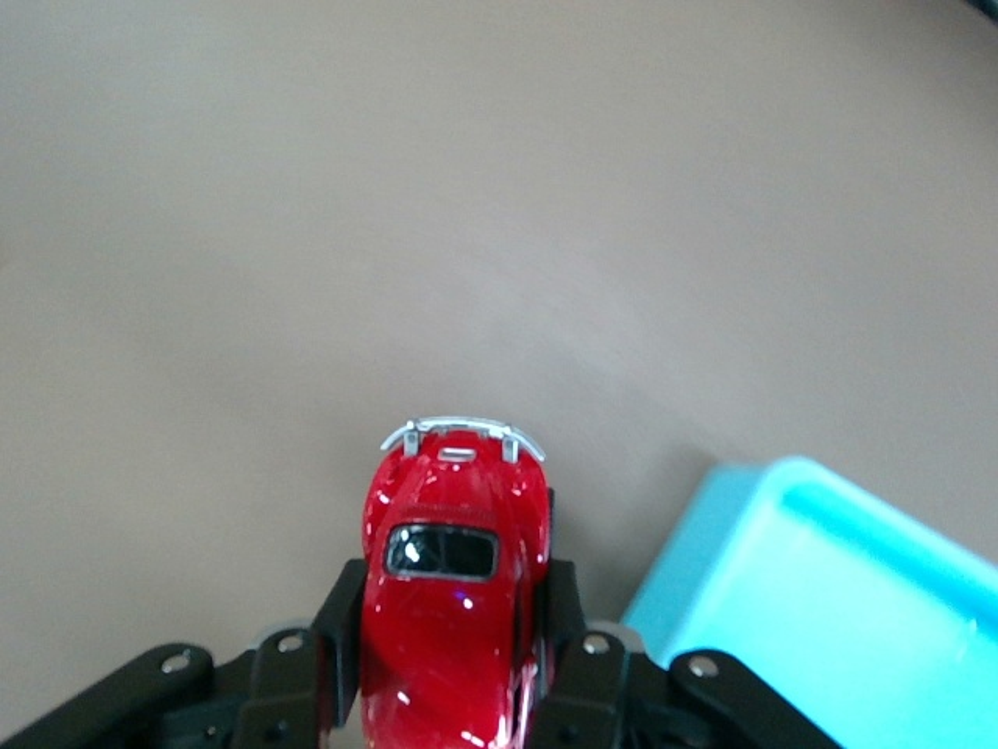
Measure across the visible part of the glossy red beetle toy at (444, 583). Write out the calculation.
Actual span ≈ 4.0 cm
Endpoints: (365, 583), (540, 583)
Span in the image = 540 − 365 = 175 px
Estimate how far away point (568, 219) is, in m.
0.336
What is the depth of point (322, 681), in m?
0.110
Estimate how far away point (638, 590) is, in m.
0.323
